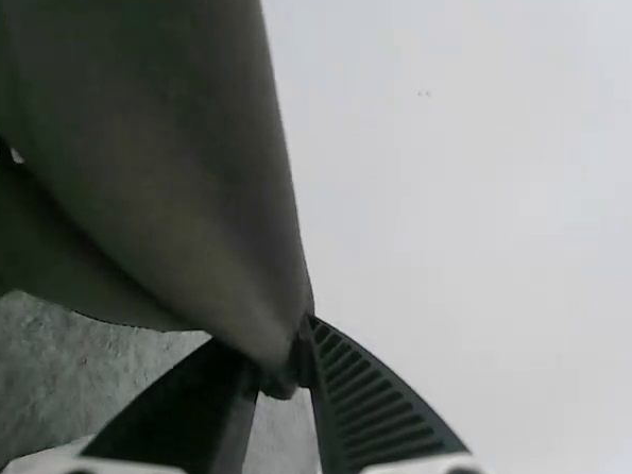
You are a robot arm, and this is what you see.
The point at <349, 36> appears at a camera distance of 32 cm.
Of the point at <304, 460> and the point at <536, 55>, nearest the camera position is the point at <536, 55>.
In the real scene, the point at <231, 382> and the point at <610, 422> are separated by 41 cm, point to point.
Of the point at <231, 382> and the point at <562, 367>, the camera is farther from the point at <562, 367>.
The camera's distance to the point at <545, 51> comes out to 30 cm.
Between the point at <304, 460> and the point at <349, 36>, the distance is 39 cm.
